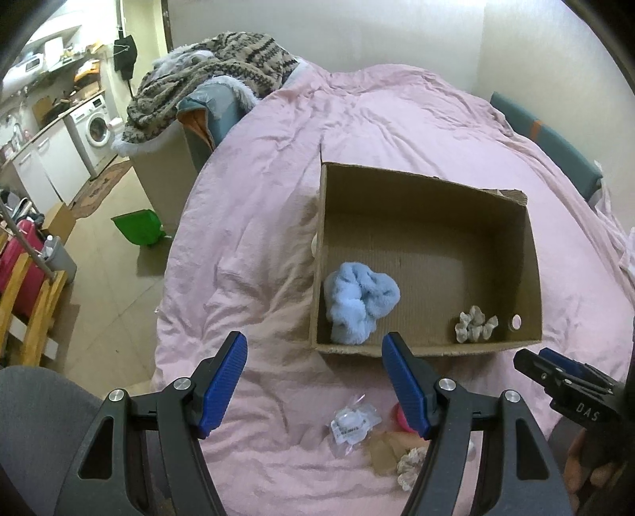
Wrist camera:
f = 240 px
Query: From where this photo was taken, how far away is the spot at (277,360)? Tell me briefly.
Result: Relative to the camera, the spot at (277,360) sits at a depth of 26.1 centimetres.
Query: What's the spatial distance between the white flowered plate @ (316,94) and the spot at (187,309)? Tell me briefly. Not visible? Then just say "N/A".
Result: N/A
